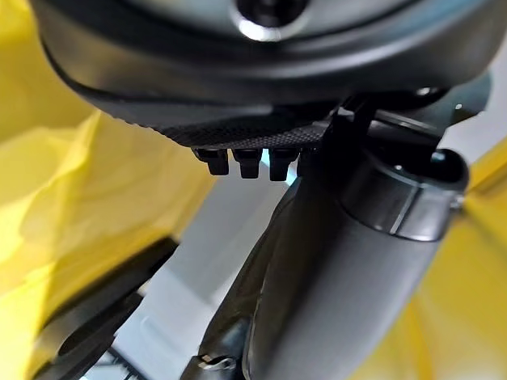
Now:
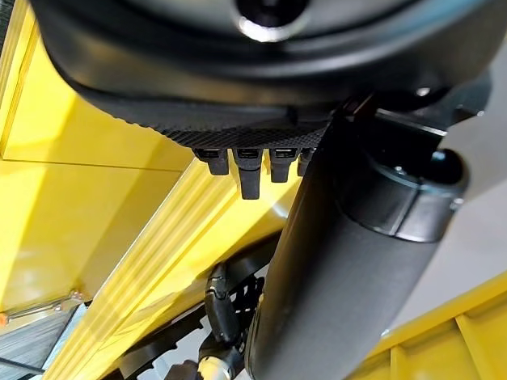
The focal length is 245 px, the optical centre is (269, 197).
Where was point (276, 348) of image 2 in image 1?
on the gripper
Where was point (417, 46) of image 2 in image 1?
on the gripper
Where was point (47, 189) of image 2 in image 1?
out of view
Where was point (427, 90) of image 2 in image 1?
on the gripper
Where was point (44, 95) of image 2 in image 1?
out of view
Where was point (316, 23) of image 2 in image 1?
on the gripper
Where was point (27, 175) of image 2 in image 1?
out of view
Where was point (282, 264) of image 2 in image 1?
on the gripper
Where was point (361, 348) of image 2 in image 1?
on the gripper
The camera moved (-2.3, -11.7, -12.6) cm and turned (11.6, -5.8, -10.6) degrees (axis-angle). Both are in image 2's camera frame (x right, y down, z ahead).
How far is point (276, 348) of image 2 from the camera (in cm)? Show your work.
In image 1: it moves with the camera, so can't triangulate
Depth ≈ 9.2 cm
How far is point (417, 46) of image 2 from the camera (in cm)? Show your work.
In image 1: it moves with the camera, so can't triangulate
Depth ≈ 4.2 cm
